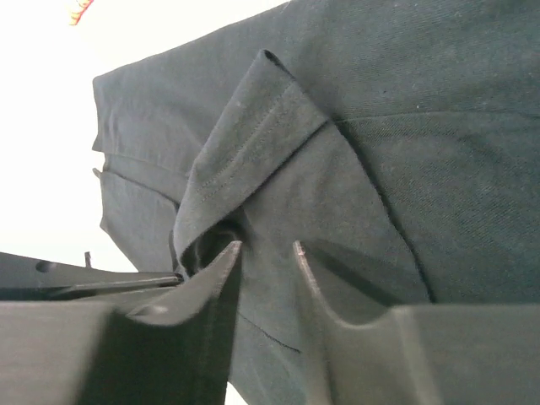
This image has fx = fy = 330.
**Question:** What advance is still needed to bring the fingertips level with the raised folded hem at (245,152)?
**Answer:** 5 cm

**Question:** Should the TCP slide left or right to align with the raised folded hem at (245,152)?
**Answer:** left

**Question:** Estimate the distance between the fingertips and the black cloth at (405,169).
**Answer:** 7 cm

